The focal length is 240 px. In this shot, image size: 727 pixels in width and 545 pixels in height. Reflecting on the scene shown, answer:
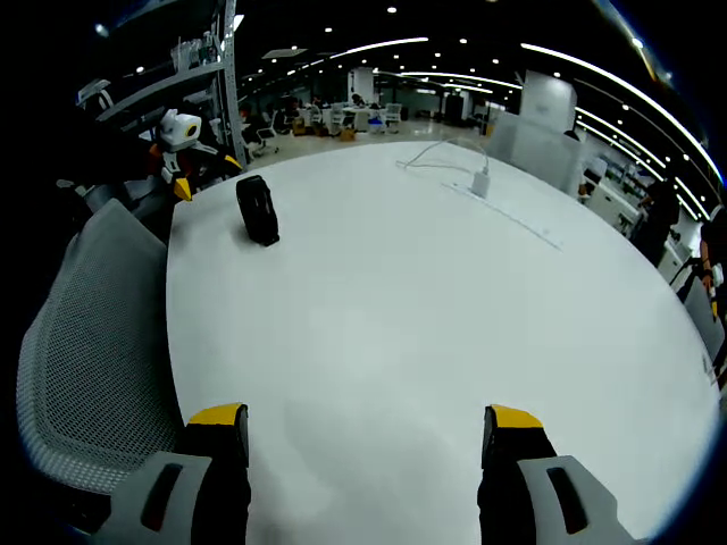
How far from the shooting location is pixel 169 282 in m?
0.257

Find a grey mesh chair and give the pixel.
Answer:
[85,342]

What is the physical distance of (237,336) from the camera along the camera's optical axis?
0.207m

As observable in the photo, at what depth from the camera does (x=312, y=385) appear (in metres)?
0.178

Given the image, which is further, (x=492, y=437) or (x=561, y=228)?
(x=561, y=228)

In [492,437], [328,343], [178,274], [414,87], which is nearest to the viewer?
[492,437]

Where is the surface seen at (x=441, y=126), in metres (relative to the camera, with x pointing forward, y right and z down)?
(4.297, 1.665, -3.624)

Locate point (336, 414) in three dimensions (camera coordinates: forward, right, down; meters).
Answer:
(0.162, -0.022, 0.095)

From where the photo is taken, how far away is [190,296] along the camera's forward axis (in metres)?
0.240

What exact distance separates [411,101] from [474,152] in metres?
4.854

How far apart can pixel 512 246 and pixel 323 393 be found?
34.4 cm

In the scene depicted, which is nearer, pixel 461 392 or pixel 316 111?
pixel 461 392

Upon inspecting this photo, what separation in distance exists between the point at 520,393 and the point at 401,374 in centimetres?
11.4

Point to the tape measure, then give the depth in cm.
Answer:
(258, 209), 29.3 cm

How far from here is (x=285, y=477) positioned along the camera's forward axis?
0.405 feet

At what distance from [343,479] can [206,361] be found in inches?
6.28

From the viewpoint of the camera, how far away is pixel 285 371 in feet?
0.607

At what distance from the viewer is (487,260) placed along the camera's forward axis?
0.986 ft

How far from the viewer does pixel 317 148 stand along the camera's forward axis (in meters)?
3.059
